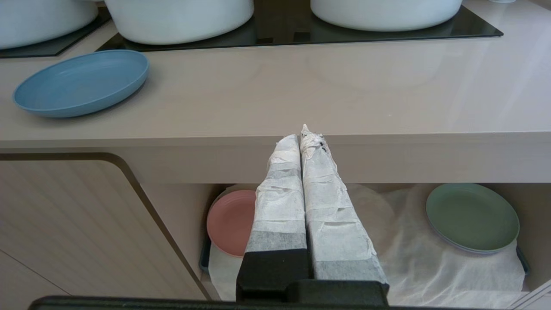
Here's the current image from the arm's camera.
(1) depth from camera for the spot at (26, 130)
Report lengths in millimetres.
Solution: 389mm
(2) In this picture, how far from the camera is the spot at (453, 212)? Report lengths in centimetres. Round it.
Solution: 73cm
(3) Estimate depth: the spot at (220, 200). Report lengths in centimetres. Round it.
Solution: 78cm
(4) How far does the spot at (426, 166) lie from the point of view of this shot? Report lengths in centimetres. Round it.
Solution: 38cm
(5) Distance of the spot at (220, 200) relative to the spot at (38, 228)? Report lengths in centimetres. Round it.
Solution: 39cm
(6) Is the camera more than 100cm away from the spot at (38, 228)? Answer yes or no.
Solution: No
